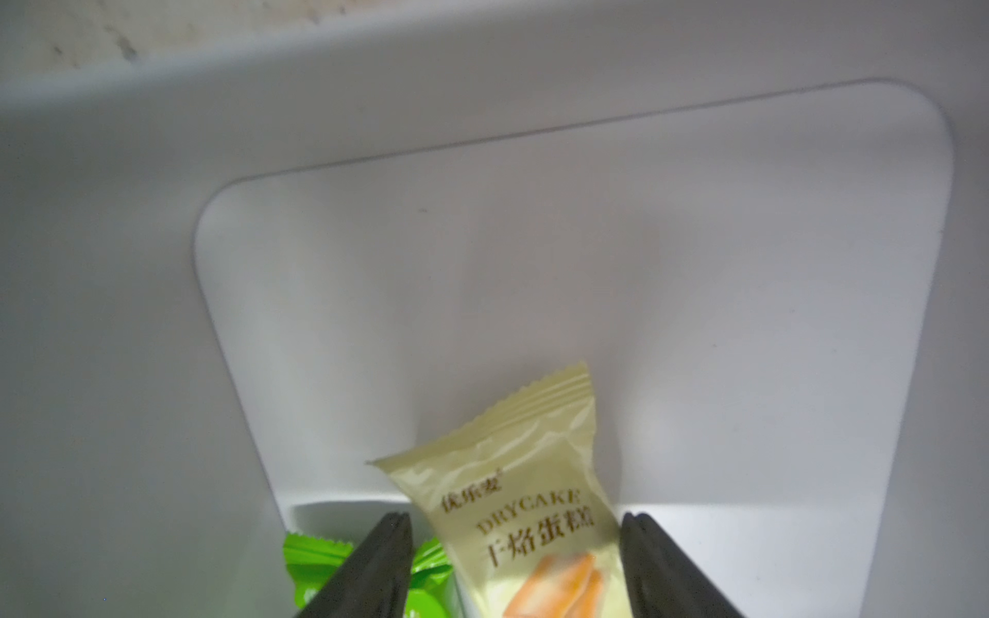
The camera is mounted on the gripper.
### Looking at the image, how far left or right of the fingertips is the green packet seen at x=314, y=556?
A. right 55 mm B. left 55 mm
B

### What's the distance from my viewpoint to the green packet seen at x=314, y=556?
A. 47 mm B. 103 mm C. 222 mm
B

### To have my jaws aim straight at the green packet seen at x=314, y=556, which way in my camera view: up or down?
A. up B. down
B

